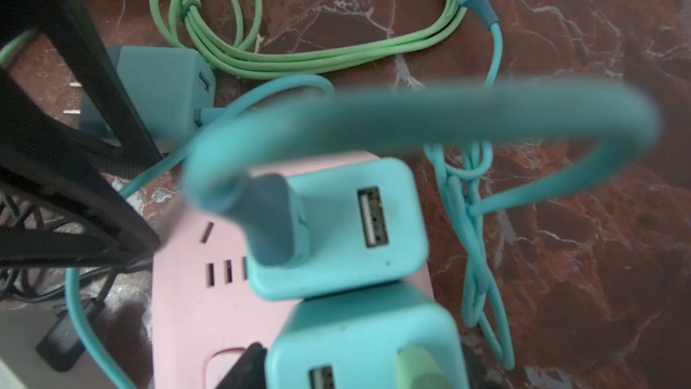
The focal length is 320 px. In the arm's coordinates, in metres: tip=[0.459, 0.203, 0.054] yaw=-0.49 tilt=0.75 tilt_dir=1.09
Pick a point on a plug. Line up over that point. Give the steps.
Plug: at (341, 340)
Where the gripper would land: (350, 358)
Gap right in the picture: about -0.001 m
Gap up in the picture: about 0.010 m
Picture right, in the arm's axes = (cos(yaw), sin(yaw)) = (cos(-0.49), sin(-0.49)) = (0.882, -0.471)
Picture up, in the arm's axes = (-sin(yaw), cos(yaw)) = (0.471, 0.882)
Move = gap right * picture right + gap up * picture up = -0.001 * (0.882, -0.471) + 0.010 * (0.471, 0.882) = (0.004, 0.009) m
New position = tip + move = (0.459, 0.203) + (0.004, 0.009) = (0.463, 0.212) m
Distance to move = sqrt(0.004^2 + 0.009^2) = 0.010 m
Lined up already (within 0.02 m)? 0.010 < 0.02, so yes
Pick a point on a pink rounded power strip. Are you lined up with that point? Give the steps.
Pink rounded power strip: at (210, 316)
Where the gripper would land: (350, 358)
Gap right in the picture: about -0.048 m
Gap up in the picture: about 0.009 m
Picture right, in the arm's axes = (cos(yaw), sin(yaw)) = (cos(-0.49), sin(-0.49)) = (0.882, -0.471)
Picture up, in the arm's axes = (-sin(yaw), cos(yaw)) = (0.471, 0.882)
Move = gap right * picture right + gap up * picture up = -0.048 * (0.882, -0.471) + 0.009 * (0.471, 0.882) = (-0.038, 0.031) m
New position = tip + move = (0.459, 0.203) + (-0.038, 0.031) = (0.421, 0.234) m
Distance to move = sqrt((-0.038)^2 + 0.031^2) = 0.049 m
Lined up (within 0.02 m)? 0.049 >= 0.02, so no
